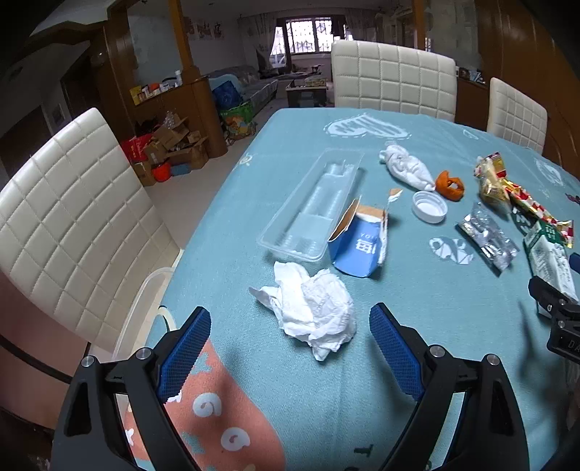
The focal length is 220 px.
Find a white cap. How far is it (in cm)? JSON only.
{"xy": [430, 207], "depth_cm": 19.9}
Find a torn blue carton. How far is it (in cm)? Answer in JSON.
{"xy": [357, 244], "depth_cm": 18.7}
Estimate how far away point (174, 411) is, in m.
0.108
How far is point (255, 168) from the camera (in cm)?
29.7
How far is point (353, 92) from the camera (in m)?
0.514
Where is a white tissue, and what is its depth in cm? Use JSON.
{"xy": [313, 309], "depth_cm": 12.4}
